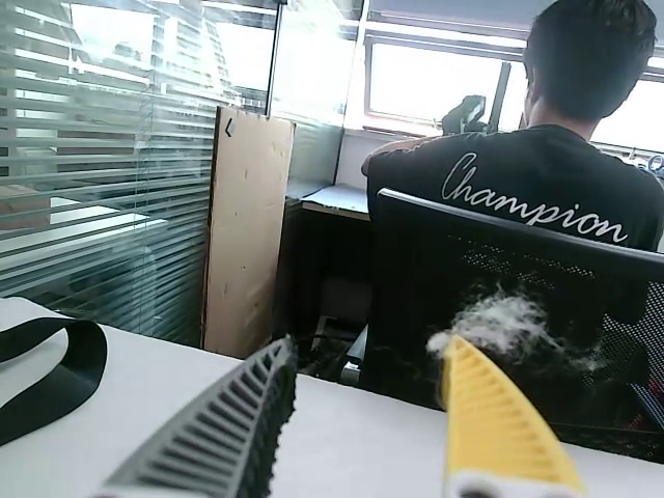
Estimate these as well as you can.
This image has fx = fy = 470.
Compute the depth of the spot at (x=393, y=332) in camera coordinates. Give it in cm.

63.9 cm

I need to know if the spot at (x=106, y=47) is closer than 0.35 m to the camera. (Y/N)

N

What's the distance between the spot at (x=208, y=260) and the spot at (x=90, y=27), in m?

0.481 m

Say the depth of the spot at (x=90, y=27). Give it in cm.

65.0 cm

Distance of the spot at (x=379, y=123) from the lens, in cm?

217.9 cm

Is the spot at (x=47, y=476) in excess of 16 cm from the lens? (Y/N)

Y

